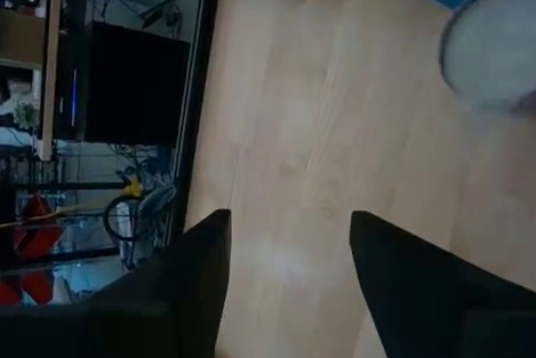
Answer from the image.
What distance is the mug @ (526, 45) from the robot's fingertips?
Answer:
14.2 centimetres from the fingertips.
